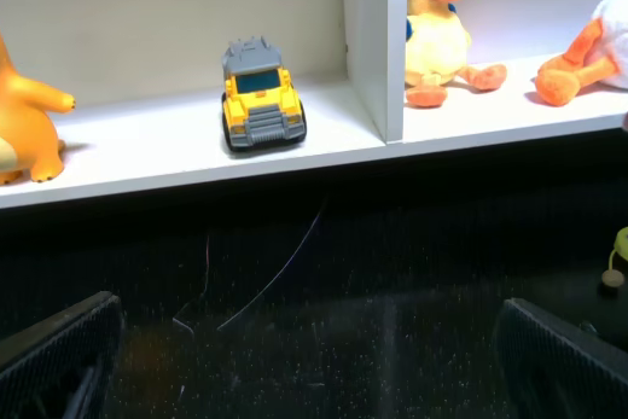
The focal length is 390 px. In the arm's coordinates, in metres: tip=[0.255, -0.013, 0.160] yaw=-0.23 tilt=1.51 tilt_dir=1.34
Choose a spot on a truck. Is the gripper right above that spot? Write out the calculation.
Truck: at (261, 93)
Spot straight below the gripper: below the picture
Error right in the picture: about -0.030 m
Error up in the picture: about 0.222 m
Picture right, in the arm's axes = (cos(yaw), sin(yaw)) = (cos(-0.23), sin(-0.23)) = (0.974, -0.228)
Picture up, in the arm's axes = (-sin(yaw), cos(yaw)) = (0.228, 0.974)
Move = error right * picture right + error up * picture up = -0.030 * (0.974, -0.228) + 0.222 * (0.228, 0.974) = (0.021, 0.223) m
Goal = tip + move = (0.255, -0.013) + (0.021, 0.223) = (0.276, 0.210) m
Distance to move = sqrt(0.021^2 + 0.223^2) = 0.224 m
Lined up (within 0.02 m)? 0.224 >= 0.02, so no
